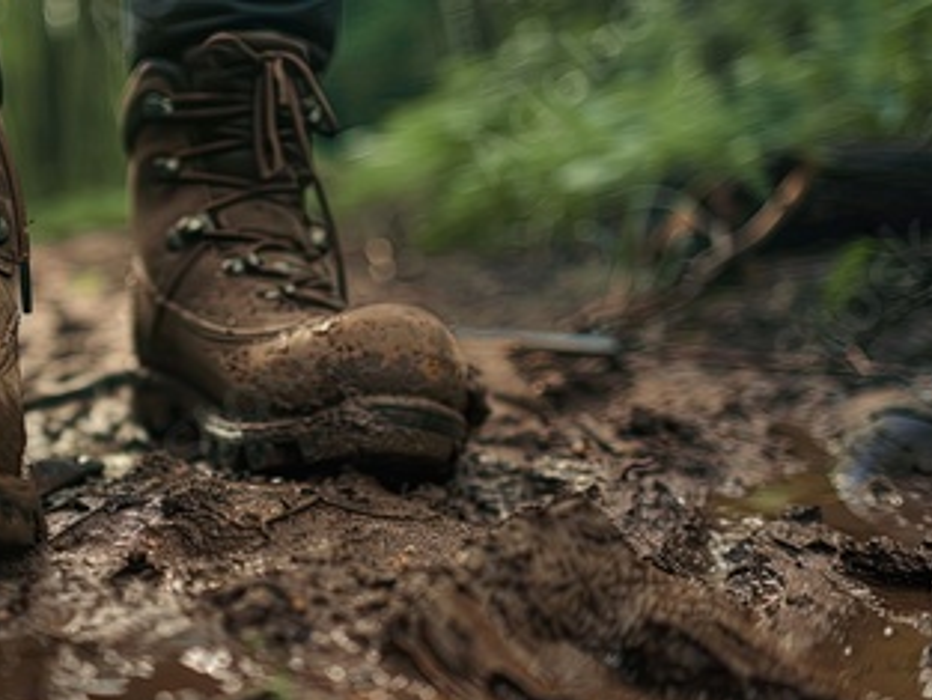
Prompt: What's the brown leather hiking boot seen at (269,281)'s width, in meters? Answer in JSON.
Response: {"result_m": 0.10}

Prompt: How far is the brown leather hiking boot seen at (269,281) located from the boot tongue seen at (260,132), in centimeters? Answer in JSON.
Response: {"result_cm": 7}

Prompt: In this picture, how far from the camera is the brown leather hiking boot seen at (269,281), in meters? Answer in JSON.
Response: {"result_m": 0.86}

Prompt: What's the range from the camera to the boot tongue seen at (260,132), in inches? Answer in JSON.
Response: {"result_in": 34}

